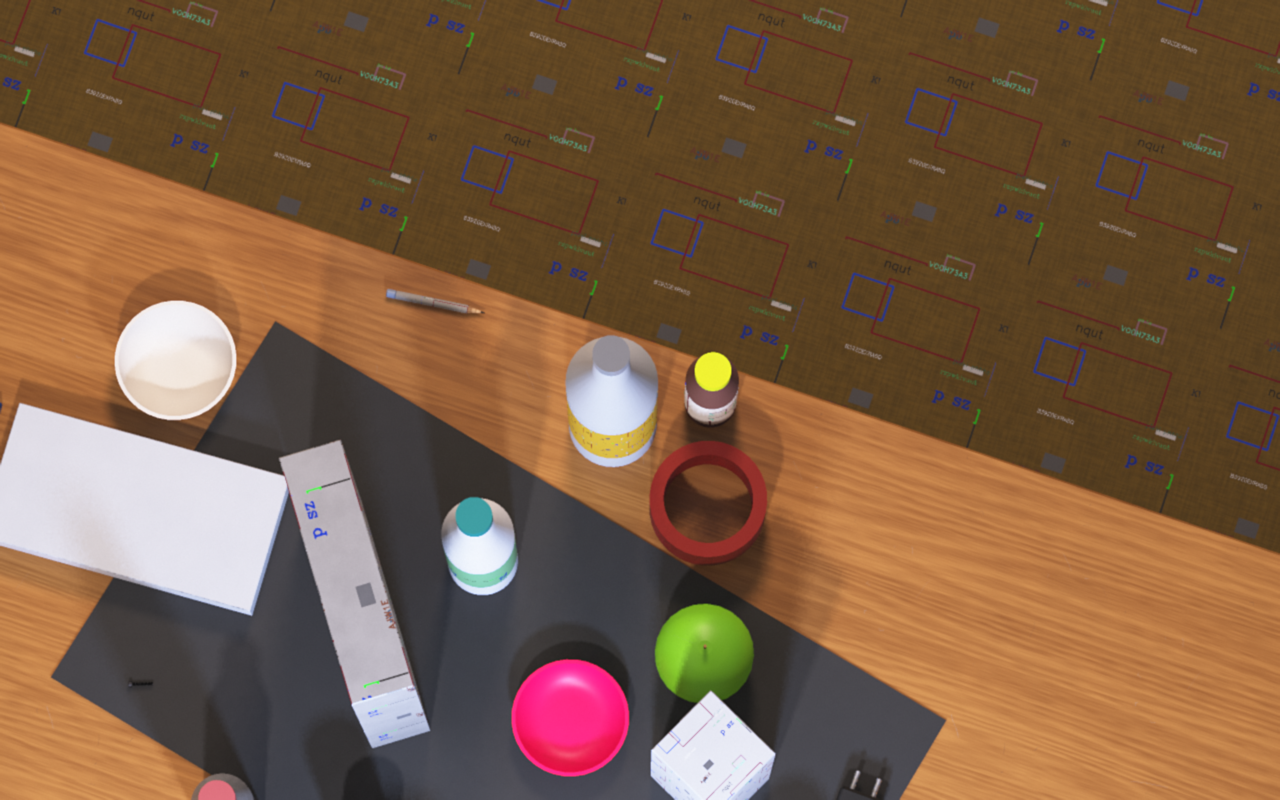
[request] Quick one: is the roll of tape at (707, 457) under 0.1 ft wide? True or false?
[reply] False.
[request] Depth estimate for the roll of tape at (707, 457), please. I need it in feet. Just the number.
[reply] 13.0
